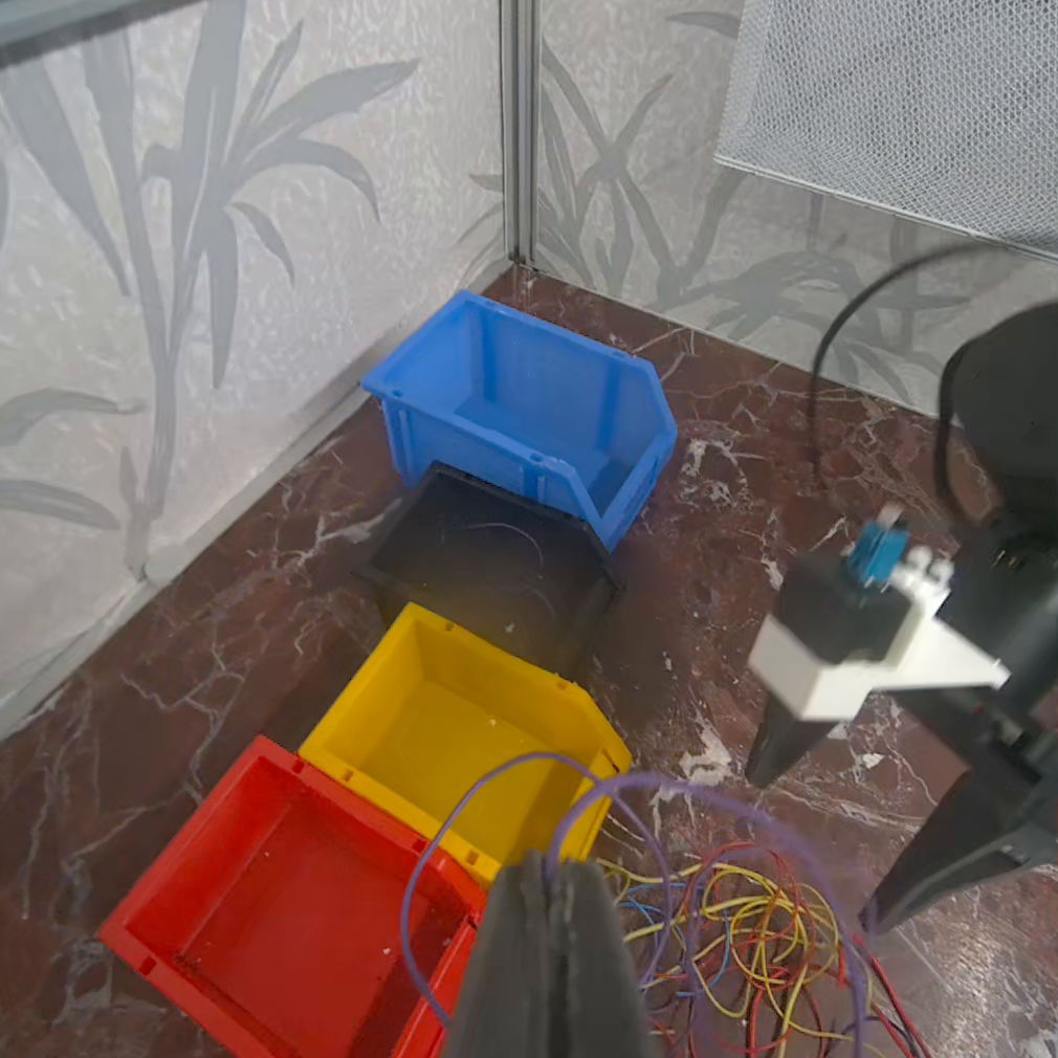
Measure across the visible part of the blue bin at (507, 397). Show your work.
Actual span: about 26.1 cm
Edges: (378, 365), (659, 474)
Apparent span = sqrt((659 - 378)^2 + (474 - 365)^2) = 301 px
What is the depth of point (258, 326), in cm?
64.3
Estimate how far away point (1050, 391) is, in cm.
22.1
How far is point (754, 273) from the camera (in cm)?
84.6
